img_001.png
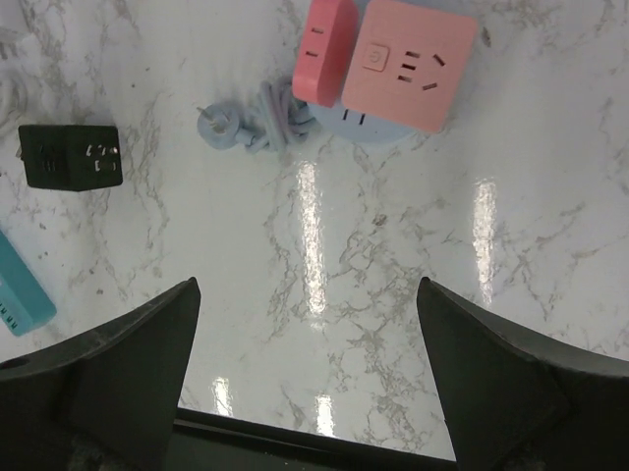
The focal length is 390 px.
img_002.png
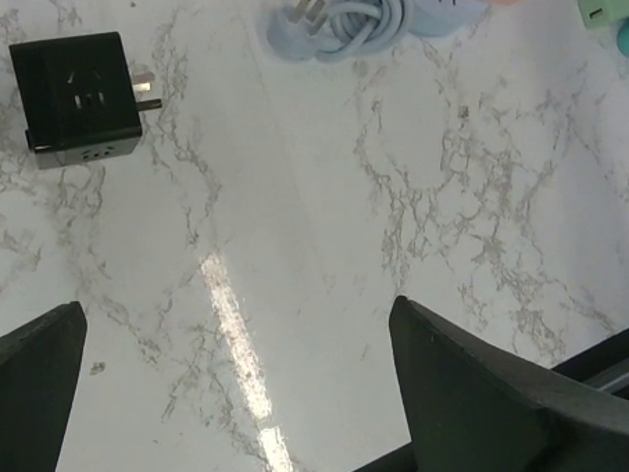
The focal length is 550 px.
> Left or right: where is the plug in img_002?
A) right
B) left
B)
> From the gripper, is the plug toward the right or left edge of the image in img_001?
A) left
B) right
B)
